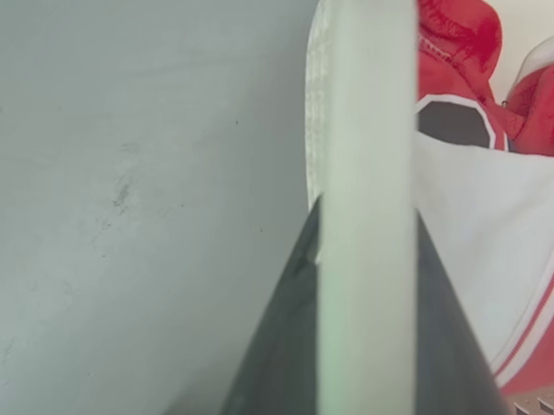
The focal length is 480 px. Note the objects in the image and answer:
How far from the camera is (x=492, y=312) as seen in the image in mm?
189

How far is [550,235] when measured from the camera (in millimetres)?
188

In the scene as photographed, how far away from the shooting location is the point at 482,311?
18.8 cm

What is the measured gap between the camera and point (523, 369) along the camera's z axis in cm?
19.2
